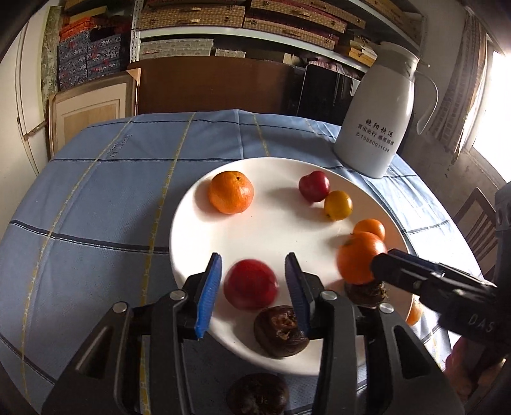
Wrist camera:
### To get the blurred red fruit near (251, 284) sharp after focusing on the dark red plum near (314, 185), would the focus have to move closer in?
yes

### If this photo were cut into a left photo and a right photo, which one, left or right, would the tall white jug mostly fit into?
right

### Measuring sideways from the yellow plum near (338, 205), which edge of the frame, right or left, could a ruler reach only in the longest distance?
left

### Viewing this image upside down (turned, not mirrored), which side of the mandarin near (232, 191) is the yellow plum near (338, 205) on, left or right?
left

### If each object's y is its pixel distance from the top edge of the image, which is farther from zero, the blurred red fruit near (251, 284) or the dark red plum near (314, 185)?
the blurred red fruit

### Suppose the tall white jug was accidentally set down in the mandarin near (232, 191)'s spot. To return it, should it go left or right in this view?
right

